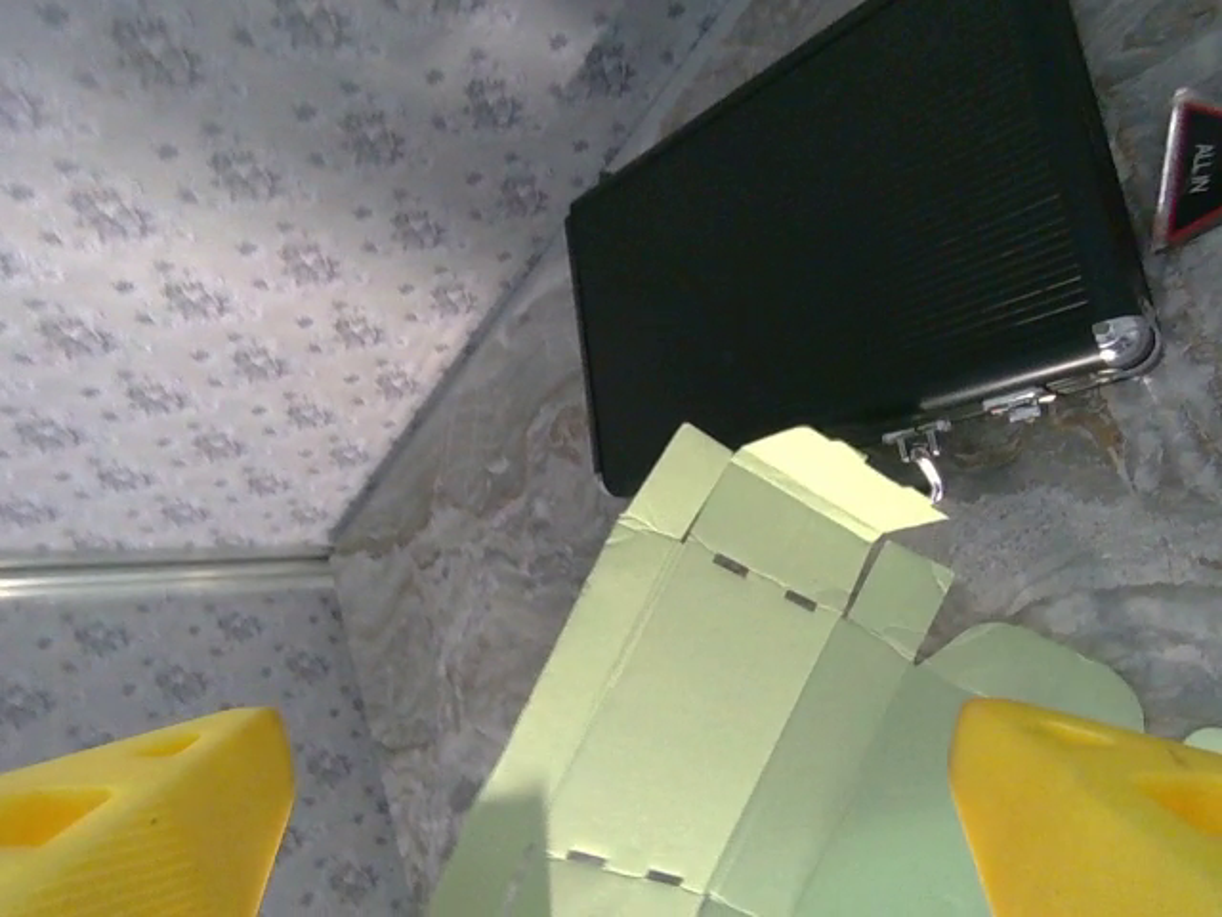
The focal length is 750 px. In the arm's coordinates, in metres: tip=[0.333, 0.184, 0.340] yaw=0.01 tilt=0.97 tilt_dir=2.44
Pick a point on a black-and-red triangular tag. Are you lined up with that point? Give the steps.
Black-and-red triangular tag: at (1190, 195)
Spot straight below the gripper: (1191, 600)
Offset right in the picture ~ 0.017 m
Offset up in the picture ~ 0.168 m
Picture right, in the arm's axes = (cos(yaw), sin(yaw)) = (cos(0.01), sin(0.01)) = (1.000, 0.010)
Picture up, in the arm's axes = (-sin(yaw), cos(yaw)) = (-0.010, 1.000)
Move = offset right * picture right + offset up * picture up = 0.017 * (1.000, 0.010) + 0.168 * (-0.010, 1.000) = (0.015, 0.168) m
Goal = tip + move = (0.333, 0.184) + (0.015, 0.168) = (0.348, 0.352) m
Length of the move = sqrt(0.015**2 + 0.168**2) = 0.169 m
Lined up (within 0.02 m)? 0.169 >= 0.02, so no
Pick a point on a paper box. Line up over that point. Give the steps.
Paper box: at (732, 740)
Spot straight below the gripper: (1191, 600)
Offset right in the picture ~ -0.148 m
Offset up in the picture ~ -0.059 m
Picture right, in the arm's axes = (cos(yaw), sin(yaw)) = (cos(0.01), sin(0.01)) = (1.000, 0.010)
Picture up, in the arm's axes = (-sin(yaw), cos(yaw)) = (-0.010, 1.000)
Move = offset right * picture right + offset up * picture up = -0.148 * (1.000, 0.010) + (-0.059) * (-0.010, 1.000) = (-0.147, -0.060) m
Goal = tip + move = (0.333, 0.184) + (-0.147, -0.060) = (0.186, 0.124) m
Length of the move = sqrt((-0.147)**2 + (-0.060)**2) = 0.159 m
Lined up to begin with (within 0.02 m)? 0.159 >= 0.02, so no
